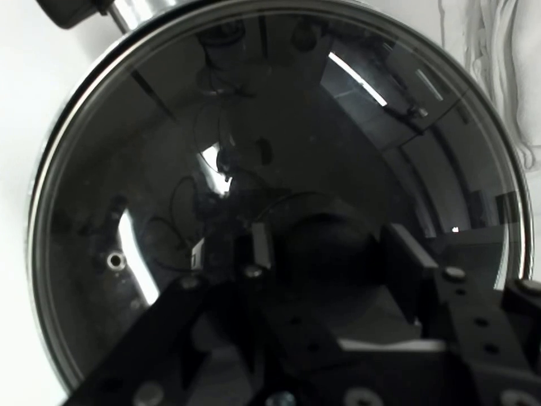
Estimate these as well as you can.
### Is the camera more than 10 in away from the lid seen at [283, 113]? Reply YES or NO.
NO

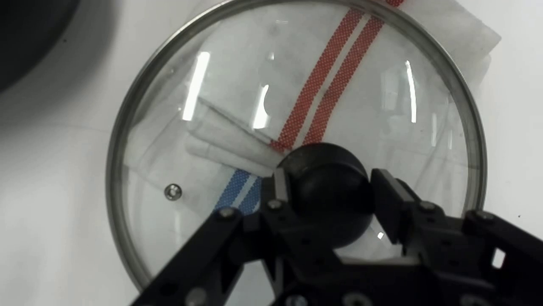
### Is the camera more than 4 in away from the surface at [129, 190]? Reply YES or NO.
YES

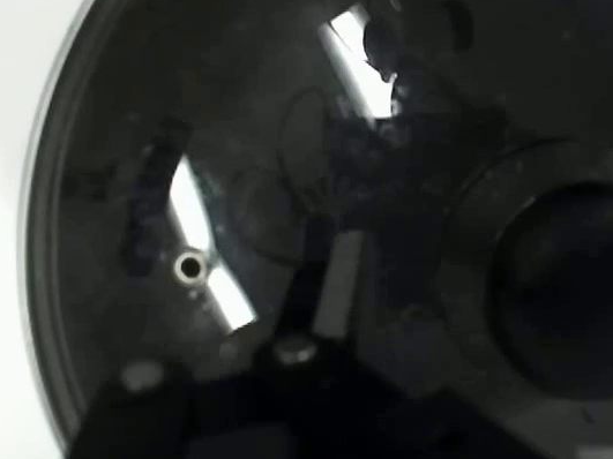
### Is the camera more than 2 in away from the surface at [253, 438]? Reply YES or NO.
YES

